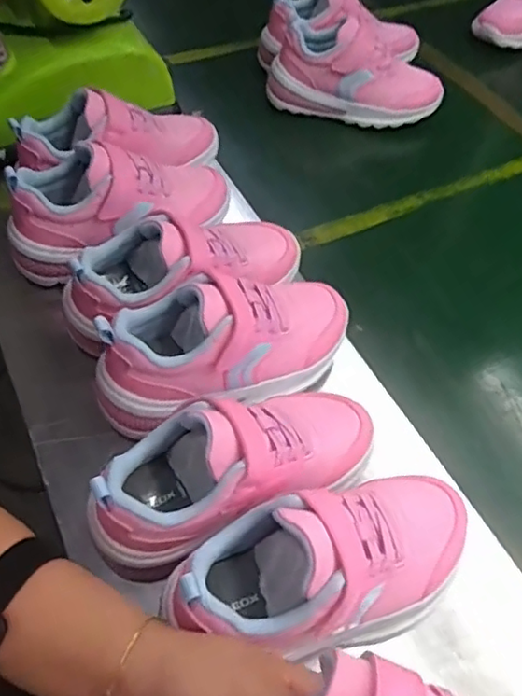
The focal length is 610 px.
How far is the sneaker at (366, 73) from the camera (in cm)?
69.9
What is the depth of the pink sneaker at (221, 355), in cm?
43.9
